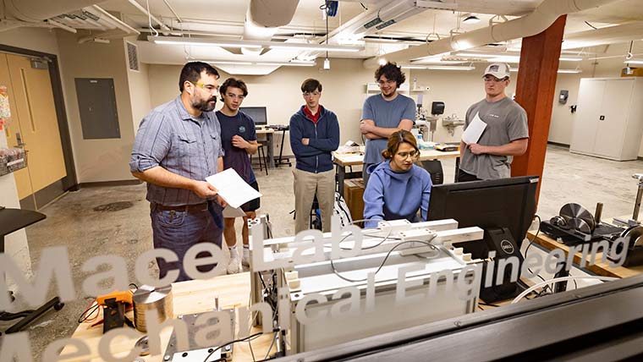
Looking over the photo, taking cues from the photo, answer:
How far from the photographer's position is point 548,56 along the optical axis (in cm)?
323

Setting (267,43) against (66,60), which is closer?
(267,43)

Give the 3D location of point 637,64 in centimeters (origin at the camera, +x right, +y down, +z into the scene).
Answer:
(645, -237, 706)

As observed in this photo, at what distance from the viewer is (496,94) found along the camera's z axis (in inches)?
96.0

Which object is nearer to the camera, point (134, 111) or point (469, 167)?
point (469, 167)

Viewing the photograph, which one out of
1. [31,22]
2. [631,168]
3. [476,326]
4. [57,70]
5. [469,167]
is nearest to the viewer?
[476,326]

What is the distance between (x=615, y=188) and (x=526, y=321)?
6498 mm

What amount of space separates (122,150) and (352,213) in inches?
168

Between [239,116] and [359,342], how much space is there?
8.10 feet

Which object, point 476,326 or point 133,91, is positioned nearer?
point 476,326

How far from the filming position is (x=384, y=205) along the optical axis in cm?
180

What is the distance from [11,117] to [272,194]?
10.4 feet

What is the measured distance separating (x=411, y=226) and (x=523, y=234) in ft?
2.09

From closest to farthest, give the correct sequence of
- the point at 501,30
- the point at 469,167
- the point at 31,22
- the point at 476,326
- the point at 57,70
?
1. the point at 476,326
2. the point at 469,167
3. the point at 31,22
4. the point at 501,30
5. the point at 57,70

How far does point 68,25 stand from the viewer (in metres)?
4.05

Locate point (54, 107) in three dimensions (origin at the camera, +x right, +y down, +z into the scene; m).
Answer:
(-3.84, -1.05, 4.98)

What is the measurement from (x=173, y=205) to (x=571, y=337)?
1.57 metres

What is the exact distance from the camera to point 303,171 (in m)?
2.98

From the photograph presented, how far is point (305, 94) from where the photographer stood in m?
2.87

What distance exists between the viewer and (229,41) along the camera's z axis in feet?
13.3

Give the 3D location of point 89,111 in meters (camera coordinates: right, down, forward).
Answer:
(-3.62, -1.09, 5.39)

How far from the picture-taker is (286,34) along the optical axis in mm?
6539

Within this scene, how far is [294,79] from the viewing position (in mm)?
7805
